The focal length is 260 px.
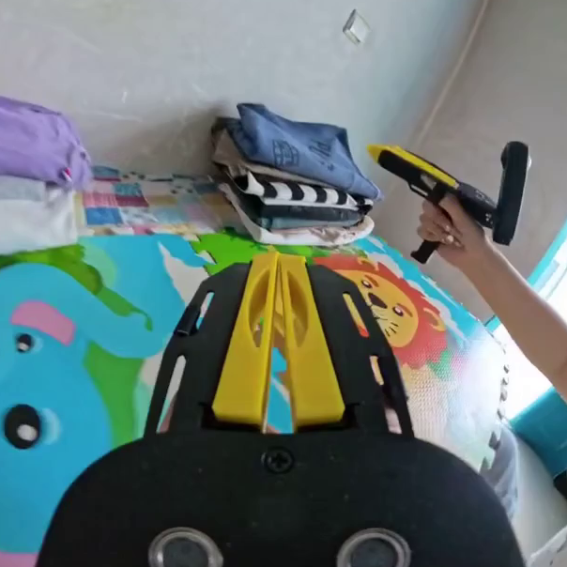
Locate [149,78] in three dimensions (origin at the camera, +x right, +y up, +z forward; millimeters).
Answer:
(-355, 517, 498)

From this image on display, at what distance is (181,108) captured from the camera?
2.019ft

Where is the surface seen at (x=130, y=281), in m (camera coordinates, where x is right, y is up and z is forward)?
(-0.243, -0.002, 0.380)

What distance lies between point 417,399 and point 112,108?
36.76 inches

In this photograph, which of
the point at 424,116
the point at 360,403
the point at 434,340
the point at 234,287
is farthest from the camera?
the point at 424,116

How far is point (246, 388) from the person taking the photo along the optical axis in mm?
70

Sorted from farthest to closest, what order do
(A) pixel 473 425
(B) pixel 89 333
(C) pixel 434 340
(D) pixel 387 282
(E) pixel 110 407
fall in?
(D) pixel 387 282 > (C) pixel 434 340 > (A) pixel 473 425 > (B) pixel 89 333 > (E) pixel 110 407

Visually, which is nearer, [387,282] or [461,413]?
[461,413]

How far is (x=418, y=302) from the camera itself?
27.26 inches

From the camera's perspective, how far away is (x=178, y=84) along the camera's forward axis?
1.824ft

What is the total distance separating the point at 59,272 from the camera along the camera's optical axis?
0.317 meters

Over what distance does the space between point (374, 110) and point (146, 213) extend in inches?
45.27

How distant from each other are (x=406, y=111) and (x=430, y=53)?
38.8cm

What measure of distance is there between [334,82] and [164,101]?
663mm

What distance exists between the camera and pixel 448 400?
41.9 cm

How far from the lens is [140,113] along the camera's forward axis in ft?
1.821

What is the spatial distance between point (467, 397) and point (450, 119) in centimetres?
178.1

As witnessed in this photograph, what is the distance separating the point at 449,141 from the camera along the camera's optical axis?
4.602ft

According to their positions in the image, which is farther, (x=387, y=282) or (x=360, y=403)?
(x=387, y=282)

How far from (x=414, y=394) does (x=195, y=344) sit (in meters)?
0.448

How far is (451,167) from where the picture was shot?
1.445m

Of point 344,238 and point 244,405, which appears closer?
point 244,405

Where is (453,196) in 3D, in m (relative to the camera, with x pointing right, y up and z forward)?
(0.213, 0.103, 0.276)
